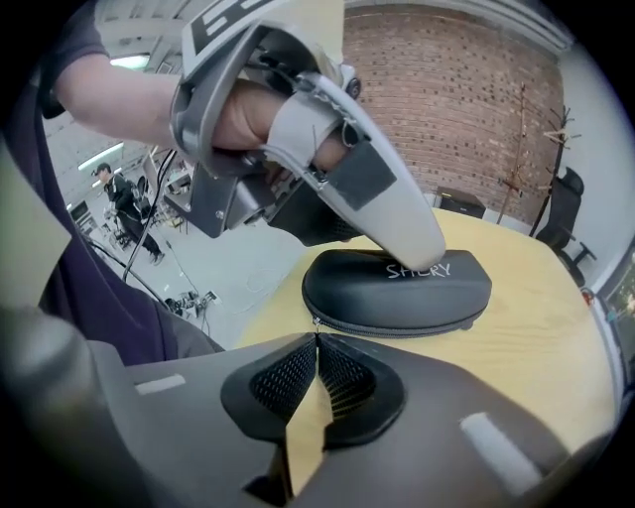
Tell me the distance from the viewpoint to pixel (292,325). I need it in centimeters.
~11.9 cm
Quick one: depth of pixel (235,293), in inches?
~43.0 in
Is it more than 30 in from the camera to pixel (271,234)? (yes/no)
yes
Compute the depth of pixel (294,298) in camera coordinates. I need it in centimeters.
~13.8 cm
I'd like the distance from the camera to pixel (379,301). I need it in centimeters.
~7.8 cm
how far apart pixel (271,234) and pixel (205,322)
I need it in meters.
~1.132 m
